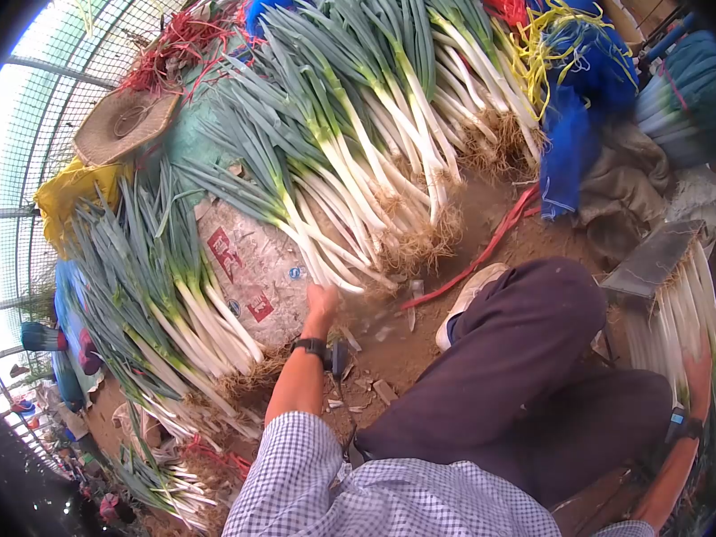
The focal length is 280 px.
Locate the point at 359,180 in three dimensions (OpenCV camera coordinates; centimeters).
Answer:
(0.4, -20.1, 60.7)

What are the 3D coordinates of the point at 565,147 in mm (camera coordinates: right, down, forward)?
(500, -301, 482)

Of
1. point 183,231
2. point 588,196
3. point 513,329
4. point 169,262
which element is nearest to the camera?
point 513,329

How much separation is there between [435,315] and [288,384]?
0.43m

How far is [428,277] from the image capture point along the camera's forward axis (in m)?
0.67

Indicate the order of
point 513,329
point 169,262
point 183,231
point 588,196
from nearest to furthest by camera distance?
1. point 513,329
2. point 588,196
3. point 169,262
4. point 183,231

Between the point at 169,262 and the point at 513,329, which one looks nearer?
the point at 513,329

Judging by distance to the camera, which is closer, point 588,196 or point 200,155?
point 588,196

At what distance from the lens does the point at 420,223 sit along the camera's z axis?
2.039 ft

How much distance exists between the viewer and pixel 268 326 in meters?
0.79

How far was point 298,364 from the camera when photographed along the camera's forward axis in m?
0.42

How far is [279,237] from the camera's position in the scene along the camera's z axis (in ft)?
2.48

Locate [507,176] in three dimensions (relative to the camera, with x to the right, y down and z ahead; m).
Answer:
(0.377, -0.238, 0.600)

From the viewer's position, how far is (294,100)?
59.5cm

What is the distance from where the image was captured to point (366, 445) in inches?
14.25

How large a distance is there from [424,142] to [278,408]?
597 mm

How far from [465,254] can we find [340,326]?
38.2 cm

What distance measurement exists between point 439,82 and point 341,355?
0.80 meters

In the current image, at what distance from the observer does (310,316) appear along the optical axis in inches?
20.98

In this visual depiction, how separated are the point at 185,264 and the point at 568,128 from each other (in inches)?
44.28

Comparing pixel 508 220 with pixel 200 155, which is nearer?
pixel 508 220

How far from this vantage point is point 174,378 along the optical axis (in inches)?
27.93

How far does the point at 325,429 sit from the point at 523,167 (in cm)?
73.3
